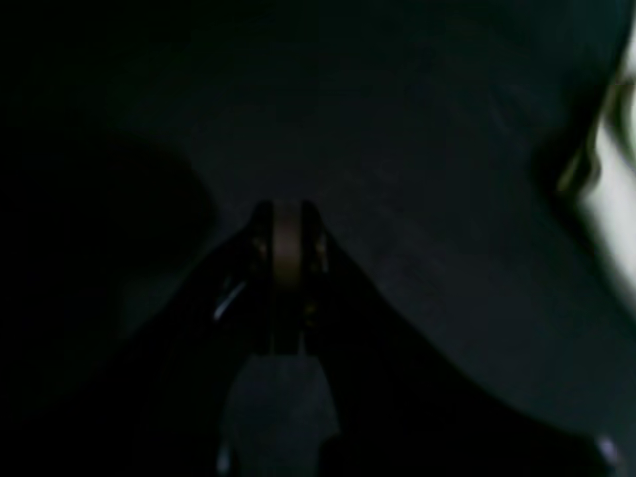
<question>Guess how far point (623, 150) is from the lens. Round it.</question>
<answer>21 cm</answer>
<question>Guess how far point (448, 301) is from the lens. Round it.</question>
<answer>17 cm</answer>
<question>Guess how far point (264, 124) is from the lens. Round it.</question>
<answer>15 cm</answer>
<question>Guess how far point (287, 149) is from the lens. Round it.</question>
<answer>15 cm</answer>
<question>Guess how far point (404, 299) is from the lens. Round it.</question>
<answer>16 cm</answer>
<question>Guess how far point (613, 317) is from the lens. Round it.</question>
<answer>21 cm</answer>
